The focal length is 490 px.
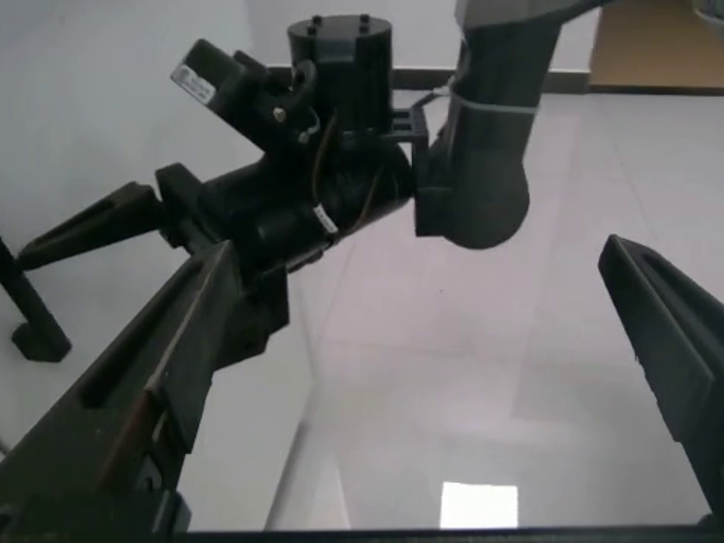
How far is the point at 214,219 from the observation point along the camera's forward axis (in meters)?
0.244

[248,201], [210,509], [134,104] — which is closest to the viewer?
[248,201]

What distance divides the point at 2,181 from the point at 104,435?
259 mm

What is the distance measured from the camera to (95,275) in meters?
0.349

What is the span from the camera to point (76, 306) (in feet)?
1.094

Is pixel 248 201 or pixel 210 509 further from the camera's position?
pixel 210 509

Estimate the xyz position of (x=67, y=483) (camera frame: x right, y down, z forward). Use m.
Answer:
(-0.040, 0.029, 0.068)

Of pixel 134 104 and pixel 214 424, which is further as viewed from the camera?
pixel 214 424

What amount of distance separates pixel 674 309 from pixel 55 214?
33.1 cm

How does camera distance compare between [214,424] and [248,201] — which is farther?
[214,424]

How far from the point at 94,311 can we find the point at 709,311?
14.29 inches

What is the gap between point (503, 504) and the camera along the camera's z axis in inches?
31.02

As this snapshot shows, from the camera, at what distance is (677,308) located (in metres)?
0.091

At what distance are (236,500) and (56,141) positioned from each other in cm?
47.4

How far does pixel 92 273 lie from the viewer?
0.346 meters

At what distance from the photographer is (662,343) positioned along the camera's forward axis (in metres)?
0.093

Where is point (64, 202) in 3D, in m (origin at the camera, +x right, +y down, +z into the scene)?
(-0.185, -0.043, 0.313)

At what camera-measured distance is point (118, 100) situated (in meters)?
0.352

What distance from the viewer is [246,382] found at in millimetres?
620

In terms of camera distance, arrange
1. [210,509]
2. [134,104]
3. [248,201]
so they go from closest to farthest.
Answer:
[248,201], [134,104], [210,509]

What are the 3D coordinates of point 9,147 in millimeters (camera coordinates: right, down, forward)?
(-190, -67, 273)

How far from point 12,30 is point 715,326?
0.341m

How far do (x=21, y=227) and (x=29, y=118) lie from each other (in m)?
0.061
